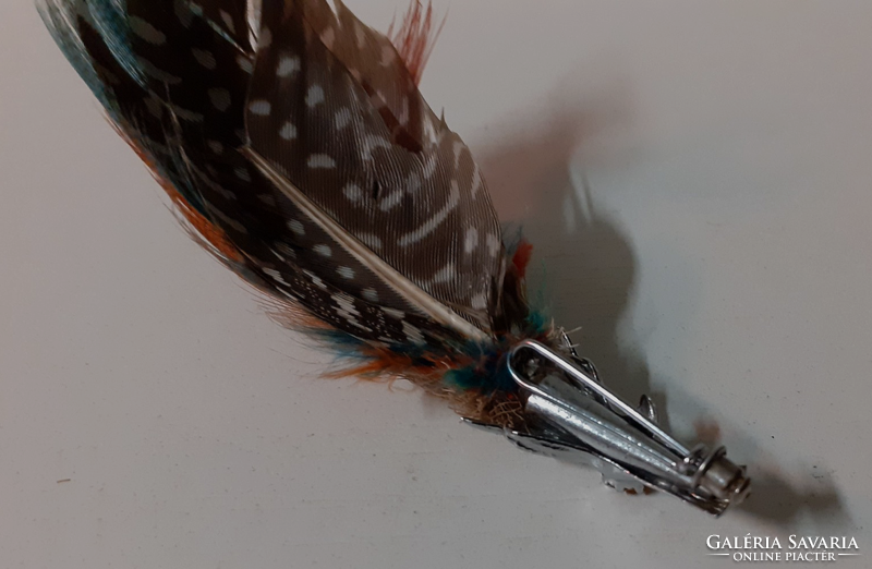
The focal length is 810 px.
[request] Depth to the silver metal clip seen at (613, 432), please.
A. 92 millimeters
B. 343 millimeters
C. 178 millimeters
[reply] A. 92 millimeters
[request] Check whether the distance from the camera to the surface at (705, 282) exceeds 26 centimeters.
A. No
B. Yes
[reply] A. No
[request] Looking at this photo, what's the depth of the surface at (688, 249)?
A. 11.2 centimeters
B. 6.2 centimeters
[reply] A. 11.2 centimeters
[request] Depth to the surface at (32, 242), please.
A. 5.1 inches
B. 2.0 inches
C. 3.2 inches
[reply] A. 5.1 inches
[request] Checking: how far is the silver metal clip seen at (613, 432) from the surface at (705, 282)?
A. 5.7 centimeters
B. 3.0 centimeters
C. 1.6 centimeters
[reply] B. 3.0 centimeters
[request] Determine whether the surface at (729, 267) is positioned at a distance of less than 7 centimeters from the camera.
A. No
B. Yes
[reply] A. No
